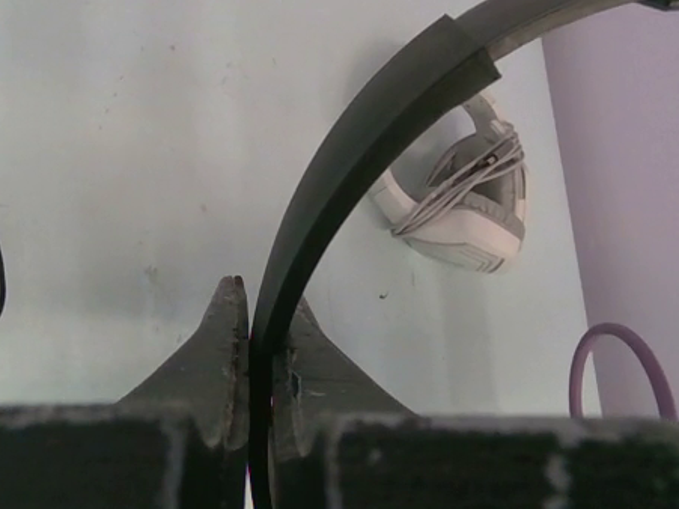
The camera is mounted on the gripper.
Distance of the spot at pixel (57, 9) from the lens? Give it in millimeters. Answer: ~448 millimeters.
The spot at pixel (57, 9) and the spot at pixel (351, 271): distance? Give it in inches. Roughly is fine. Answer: ~13 inches.
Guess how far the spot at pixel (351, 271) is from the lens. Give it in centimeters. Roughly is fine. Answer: ~60 centimeters.
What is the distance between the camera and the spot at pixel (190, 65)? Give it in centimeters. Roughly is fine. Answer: ~52 centimeters.
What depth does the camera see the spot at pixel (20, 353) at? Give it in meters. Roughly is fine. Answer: ~0.40 meters.
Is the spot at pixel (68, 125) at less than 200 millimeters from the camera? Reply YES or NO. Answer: NO.
